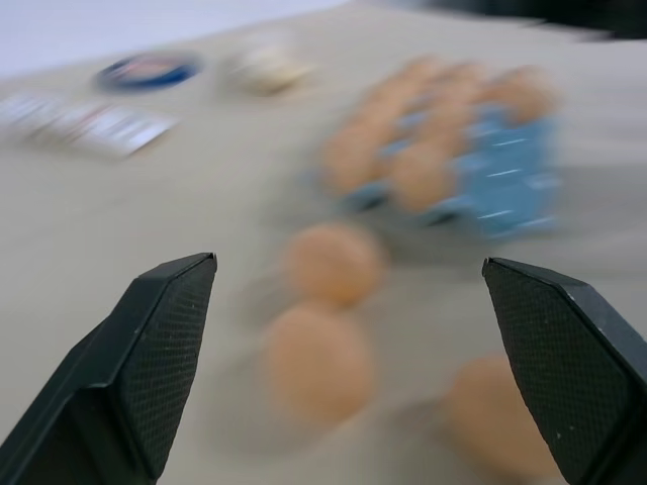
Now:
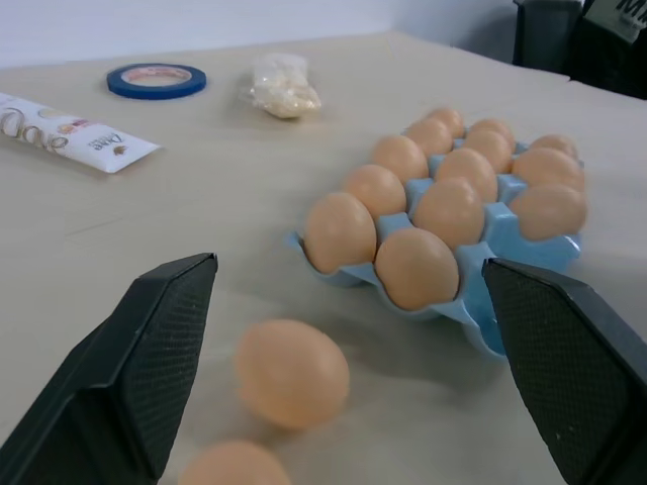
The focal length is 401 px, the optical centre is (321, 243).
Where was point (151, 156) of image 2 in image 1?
[161, 136]
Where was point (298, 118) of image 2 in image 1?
[288, 86]
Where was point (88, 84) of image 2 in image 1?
[81, 84]
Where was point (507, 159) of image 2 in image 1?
[483, 92]
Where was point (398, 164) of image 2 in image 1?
[389, 107]
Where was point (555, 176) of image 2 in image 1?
[526, 100]
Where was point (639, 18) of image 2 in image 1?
out of view
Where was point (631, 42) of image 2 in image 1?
out of view
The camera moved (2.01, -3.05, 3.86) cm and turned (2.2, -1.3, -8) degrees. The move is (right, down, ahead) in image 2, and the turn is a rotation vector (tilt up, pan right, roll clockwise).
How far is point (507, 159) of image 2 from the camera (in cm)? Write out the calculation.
In image 1: (483, 92)
Lens distortion: small
With the camera's turn undone = (483, 92) rotated by (-2.2, 1.3, 8) degrees = (510, 132)
Disparity in y = 132 − 159 = -27 px
Pixels from centre = 132 − 243 = -111 px
Depth = (focal length × move down − pixels from centre × move ahead) / disparity = (401 × (-3.05) − (-111) × 3.86) / (-27) = (-1223.05 − (-428.46)) / (-27) = -794.59 / (-27) = 29.4 cm
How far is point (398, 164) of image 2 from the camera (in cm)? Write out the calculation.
In image 1: (389, 107)
Lens distortion: small
With the camera's turn undone = (389, 107) rotated by (-2.2, 1.3, 8) degrees = (415, 135)
Disparity in y = 135 − 164 = -29 px
Pixels from centre = 135 − 243 = -108 px
Depth = (focal length × move down − pixels from centre × move ahead) / disparity = (401 × (-3.05) − (-108) × 3.86) / (-29) = (-1223.05 − (-416.88)) / (-29) = -806.17 / (-29) = 27.8 cm
